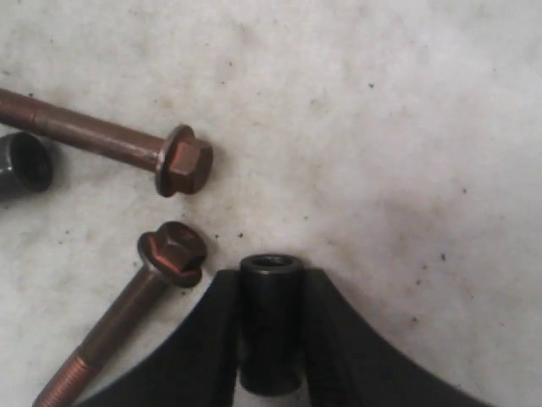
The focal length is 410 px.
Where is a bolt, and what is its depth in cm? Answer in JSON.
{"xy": [179, 160], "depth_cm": 10.6}
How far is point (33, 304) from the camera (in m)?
0.129
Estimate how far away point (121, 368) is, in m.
0.128
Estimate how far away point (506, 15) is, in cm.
11.1
